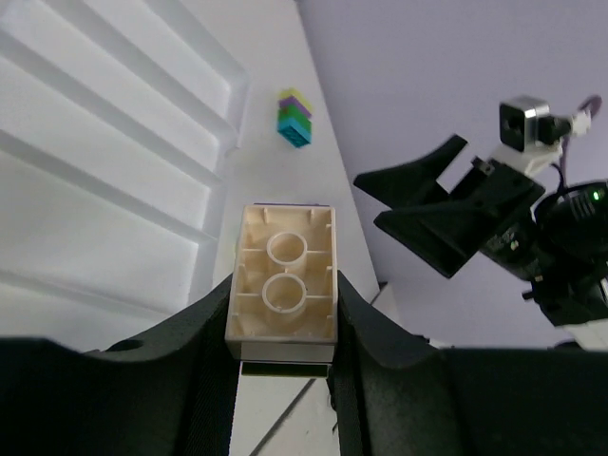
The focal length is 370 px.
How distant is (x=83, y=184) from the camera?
1.145 ft

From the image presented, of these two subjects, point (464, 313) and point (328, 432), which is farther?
point (464, 313)

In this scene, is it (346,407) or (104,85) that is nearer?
(346,407)

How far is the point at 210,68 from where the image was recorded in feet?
1.734

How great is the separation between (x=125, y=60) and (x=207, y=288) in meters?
0.272

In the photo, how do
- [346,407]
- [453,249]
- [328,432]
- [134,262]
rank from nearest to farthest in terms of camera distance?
[346,407] < [453,249] < [134,262] < [328,432]

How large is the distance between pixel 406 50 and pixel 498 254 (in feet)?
1.952

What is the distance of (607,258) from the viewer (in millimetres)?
325

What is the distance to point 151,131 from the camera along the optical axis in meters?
0.404

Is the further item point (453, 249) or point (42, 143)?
point (42, 143)

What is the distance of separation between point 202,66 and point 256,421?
48.8 centimetres

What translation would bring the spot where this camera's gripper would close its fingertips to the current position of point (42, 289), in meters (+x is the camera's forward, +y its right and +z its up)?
(0.157, -0.211, -0.031)

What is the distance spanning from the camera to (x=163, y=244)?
0.413 meters

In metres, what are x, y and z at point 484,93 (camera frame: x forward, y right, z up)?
(0.732, 0.362, 0.272)

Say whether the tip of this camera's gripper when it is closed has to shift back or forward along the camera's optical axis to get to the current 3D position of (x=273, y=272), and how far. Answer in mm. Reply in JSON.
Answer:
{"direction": "back", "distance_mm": 32}

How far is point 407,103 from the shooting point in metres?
0.808

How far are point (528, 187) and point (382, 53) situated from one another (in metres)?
0.632

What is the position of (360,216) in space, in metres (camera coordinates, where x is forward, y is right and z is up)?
(0.878, 0.136, 0.034)

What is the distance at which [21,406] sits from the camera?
3.2cm

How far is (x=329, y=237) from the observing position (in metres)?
0.125

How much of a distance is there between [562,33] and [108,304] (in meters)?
0.824

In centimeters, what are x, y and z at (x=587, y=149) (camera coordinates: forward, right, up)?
(66.5, 51.6, 14.6)

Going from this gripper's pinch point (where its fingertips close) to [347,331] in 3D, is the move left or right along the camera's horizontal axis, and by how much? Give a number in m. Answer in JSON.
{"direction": "right", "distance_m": 0.017}

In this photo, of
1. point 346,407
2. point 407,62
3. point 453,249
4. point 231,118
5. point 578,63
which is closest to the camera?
point 346,407

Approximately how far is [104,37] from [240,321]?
40.7 centimetres

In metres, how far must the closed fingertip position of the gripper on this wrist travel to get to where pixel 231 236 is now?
0.371

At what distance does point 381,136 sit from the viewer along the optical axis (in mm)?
856
